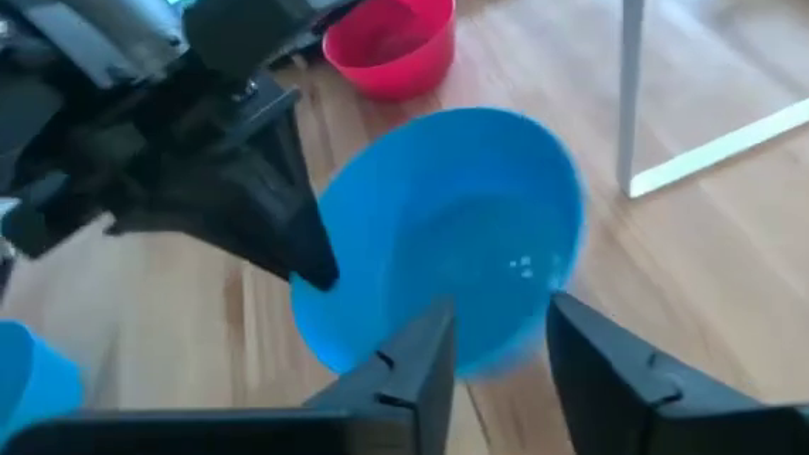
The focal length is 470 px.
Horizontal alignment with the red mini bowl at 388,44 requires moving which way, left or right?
left

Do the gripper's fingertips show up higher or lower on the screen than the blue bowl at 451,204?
lower

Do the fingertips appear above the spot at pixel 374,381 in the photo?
yes

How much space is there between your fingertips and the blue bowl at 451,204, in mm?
94

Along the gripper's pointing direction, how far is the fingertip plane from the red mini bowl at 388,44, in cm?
38.3

